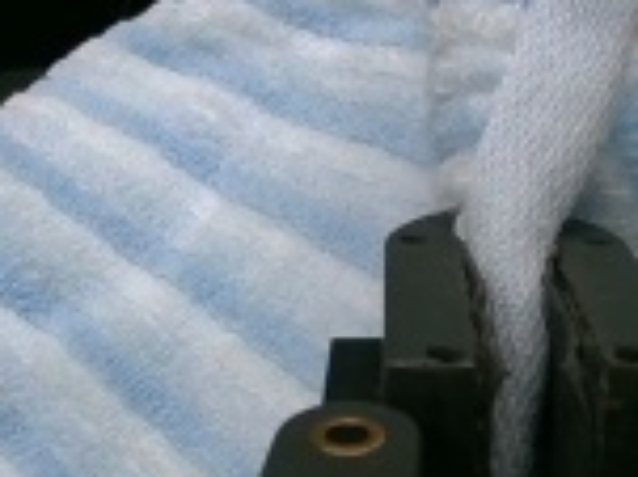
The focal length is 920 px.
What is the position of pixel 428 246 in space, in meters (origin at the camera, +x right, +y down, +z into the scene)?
(0.012, 0.001, 0.100)

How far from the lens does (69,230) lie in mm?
169

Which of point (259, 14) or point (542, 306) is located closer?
point (542, 306)

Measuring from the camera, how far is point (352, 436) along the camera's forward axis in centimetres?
7.1

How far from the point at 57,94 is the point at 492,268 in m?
0.121

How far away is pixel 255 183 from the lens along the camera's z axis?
0.566 feet

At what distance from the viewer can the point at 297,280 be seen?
0.161 m

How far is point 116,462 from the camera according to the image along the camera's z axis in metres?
0.138

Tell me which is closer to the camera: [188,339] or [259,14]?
[188,339]

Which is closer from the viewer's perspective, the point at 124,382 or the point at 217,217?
the point at 124,382

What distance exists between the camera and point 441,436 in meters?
0.078

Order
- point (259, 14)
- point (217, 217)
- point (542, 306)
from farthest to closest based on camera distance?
point (259, 14) → point (217, 217) → point (542, 306)

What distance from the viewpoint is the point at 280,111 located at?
7.15 inches

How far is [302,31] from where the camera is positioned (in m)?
0.192

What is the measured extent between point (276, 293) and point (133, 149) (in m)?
0.043

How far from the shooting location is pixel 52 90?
0.191 meters

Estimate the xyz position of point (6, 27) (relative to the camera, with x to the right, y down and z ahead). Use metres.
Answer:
(-0.473, -0.324, 1.459)

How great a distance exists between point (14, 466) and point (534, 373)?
83 millimetres

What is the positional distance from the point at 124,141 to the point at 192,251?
0.095 feet

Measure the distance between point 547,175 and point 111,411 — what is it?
0.258 feet

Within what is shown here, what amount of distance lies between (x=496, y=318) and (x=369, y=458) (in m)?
0.032

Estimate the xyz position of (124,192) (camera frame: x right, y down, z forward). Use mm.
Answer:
(-35, -9, 174)

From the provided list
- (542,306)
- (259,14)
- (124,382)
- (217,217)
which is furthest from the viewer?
(259,14)
